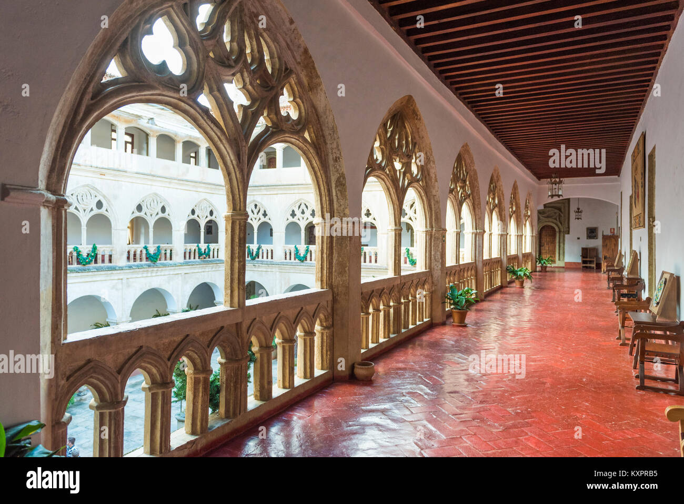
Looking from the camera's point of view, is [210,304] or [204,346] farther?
[210,304]

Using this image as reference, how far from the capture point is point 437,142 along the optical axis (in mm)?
7805

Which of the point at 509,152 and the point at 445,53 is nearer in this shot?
the point at 445,53

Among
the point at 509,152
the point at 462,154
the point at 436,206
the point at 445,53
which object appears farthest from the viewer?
the point at 509,152

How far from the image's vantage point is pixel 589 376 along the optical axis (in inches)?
198

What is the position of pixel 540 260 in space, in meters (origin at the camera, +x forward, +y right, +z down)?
(21.97, 9.56, 0.41)

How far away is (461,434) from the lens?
3502 millimetres

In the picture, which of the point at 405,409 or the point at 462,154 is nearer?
the point at 405,409

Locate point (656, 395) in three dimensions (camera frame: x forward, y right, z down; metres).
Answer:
(4.46, 3.08, 1.40)

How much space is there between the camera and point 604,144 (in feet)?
44.0

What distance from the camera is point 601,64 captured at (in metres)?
7.02

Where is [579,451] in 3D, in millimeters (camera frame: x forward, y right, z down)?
(3201, 1671, 1403)

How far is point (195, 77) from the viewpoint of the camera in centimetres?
319

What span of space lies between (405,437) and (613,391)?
249 centimetres

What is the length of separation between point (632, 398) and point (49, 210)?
499 centimetres

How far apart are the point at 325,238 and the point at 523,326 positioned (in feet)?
15.3

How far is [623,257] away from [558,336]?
986cm

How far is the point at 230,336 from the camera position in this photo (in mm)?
3521

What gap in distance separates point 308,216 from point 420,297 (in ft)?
41.4

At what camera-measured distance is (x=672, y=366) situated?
5484 millimetres

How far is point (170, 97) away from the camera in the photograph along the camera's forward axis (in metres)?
2.99

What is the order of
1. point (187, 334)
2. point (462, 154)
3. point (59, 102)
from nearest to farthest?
point (59, 102) < point (187, 334) < point (462, 154)

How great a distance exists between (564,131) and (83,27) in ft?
38.6
